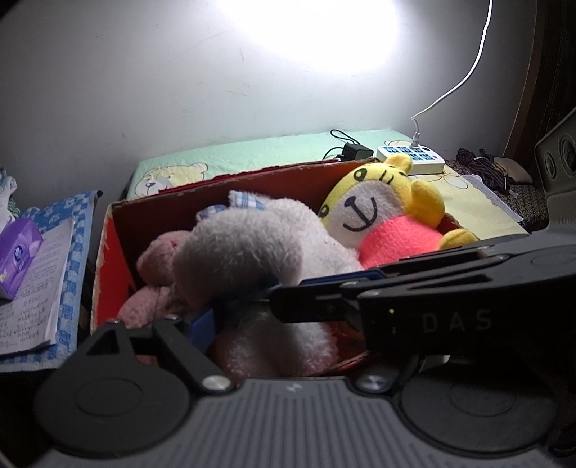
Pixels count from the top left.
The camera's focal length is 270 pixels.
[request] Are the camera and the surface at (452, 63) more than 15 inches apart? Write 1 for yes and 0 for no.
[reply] 1
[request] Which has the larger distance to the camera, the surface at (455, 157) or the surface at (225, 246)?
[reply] My answer is the surface at (455, 157).
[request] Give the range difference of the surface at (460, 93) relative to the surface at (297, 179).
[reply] 20.0 inches more distance.
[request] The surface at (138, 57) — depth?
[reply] I'd say 15.7 inches.
